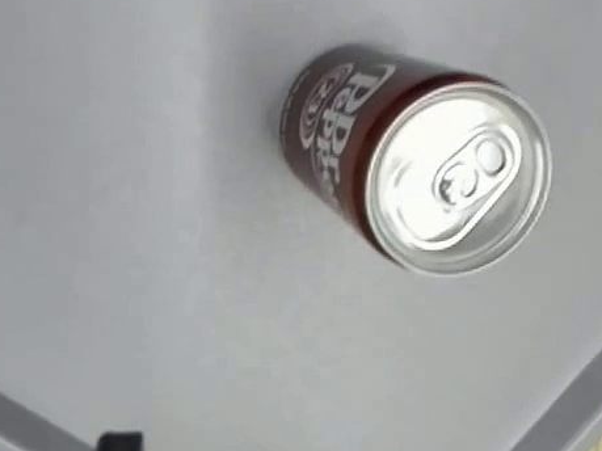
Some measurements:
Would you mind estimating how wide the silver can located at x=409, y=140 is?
about 5.2 centimetres
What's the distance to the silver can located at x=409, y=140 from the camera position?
about 25.9 centimetres
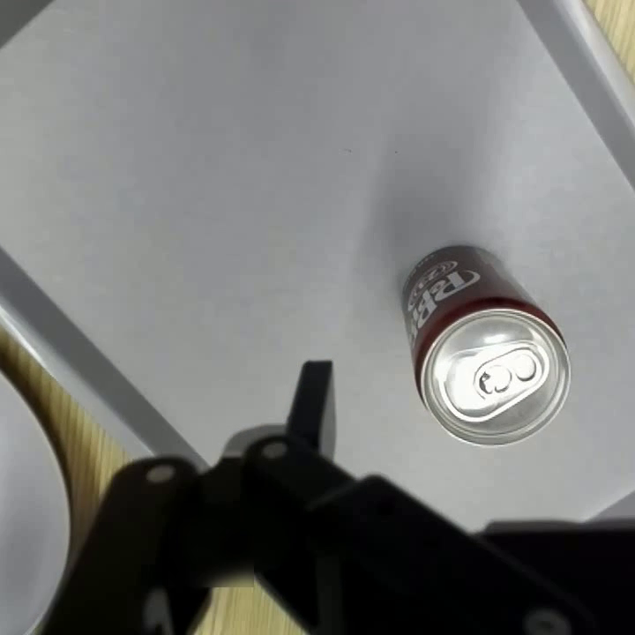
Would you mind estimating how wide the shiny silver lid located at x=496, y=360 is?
about 5.3 centimetres
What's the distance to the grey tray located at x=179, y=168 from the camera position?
about 30.9 centimetres
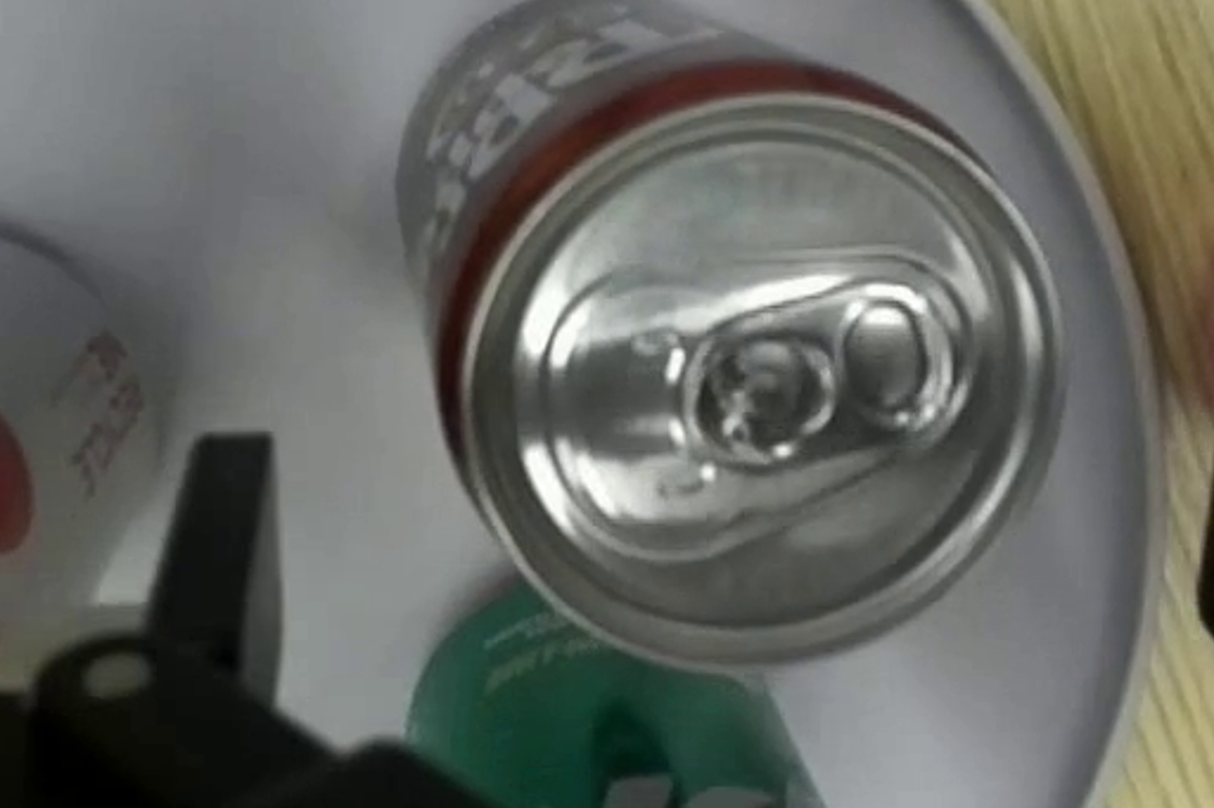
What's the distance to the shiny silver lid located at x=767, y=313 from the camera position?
about 16.3 centimetres
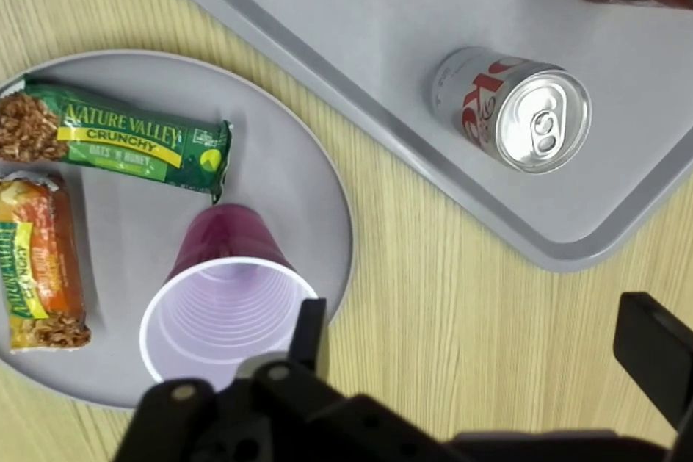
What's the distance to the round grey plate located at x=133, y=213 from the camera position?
about 35.5 centimetres
